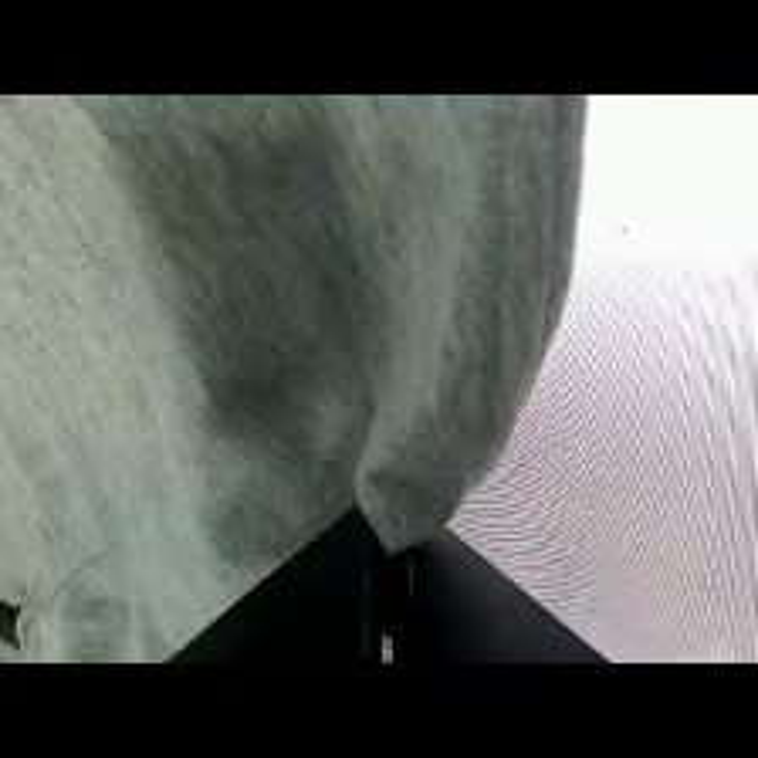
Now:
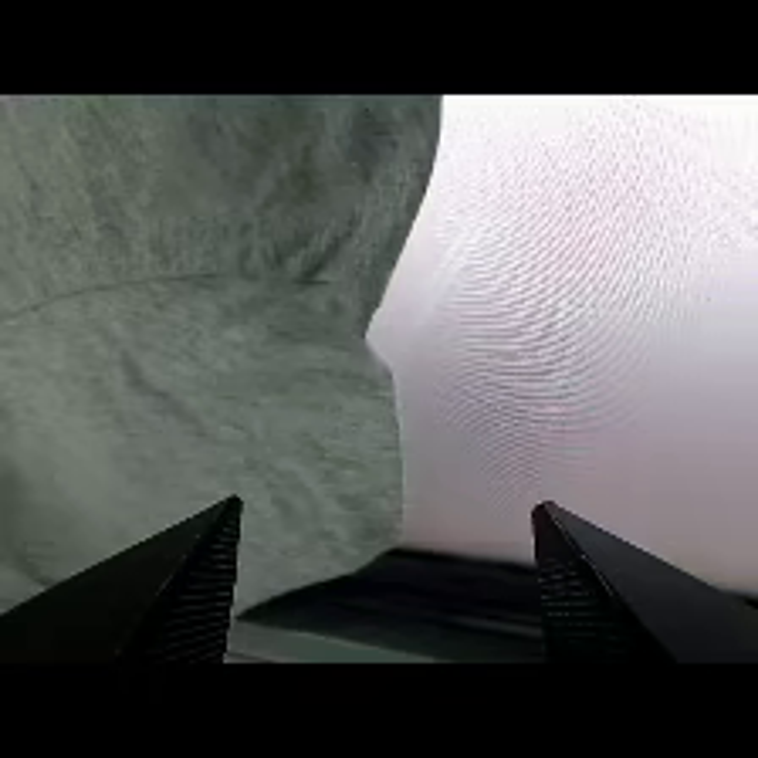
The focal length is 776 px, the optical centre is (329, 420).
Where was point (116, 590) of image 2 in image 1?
on the gripper
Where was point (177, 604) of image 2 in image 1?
on the gripper
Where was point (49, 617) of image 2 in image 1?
on the gripper
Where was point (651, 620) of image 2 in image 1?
on the gripper
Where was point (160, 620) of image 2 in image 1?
on the gripper
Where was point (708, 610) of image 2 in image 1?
on the gripper
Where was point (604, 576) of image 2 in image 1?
on the gripper
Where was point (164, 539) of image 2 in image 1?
on the gripper
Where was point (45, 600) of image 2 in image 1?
on the gripper
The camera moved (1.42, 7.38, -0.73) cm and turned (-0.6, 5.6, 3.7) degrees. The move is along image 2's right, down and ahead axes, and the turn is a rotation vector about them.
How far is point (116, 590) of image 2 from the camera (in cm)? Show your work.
Same point in image 1: it moves with the camera, so can't triangulate
Depth by eye ≈ 12.4 cm
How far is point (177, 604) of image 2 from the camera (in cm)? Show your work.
Same point in image 1: it moves with the camera, so can't triangulate
Depth by eye ≈ 14.4 cm
